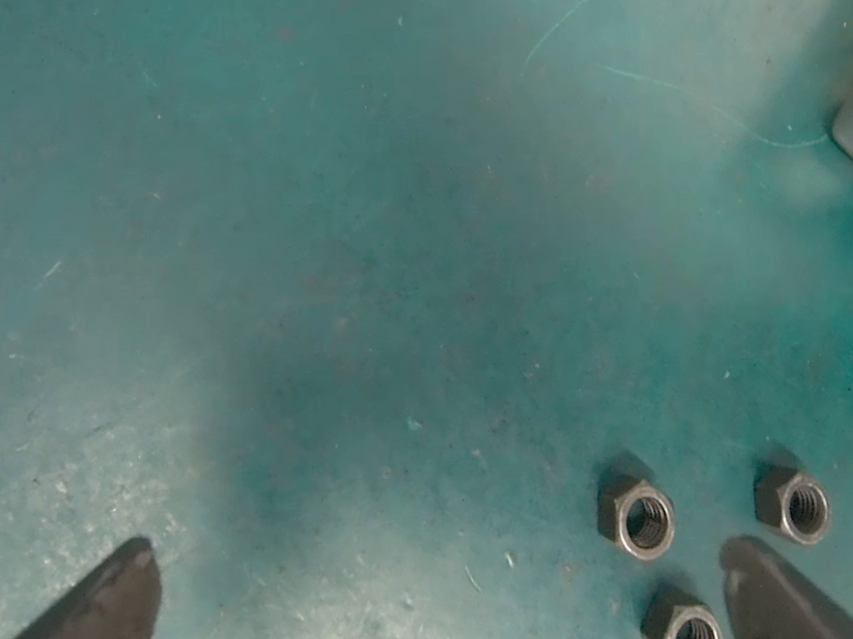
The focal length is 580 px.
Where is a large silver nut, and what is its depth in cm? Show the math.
Location: (633, 509)
Edge pixels: (603, 490), (671, 544)
Apparent size = sqrt((671 - 603)^2 + (544 - 490)^2) = 87 px
True size ≈ 2.6 cm
Depth = focal length * true size / apparent size = 580 * 2.6 / 87 = 17.3 cm
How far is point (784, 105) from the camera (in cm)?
23.5
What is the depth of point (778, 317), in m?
0.217
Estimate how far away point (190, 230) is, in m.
0.171
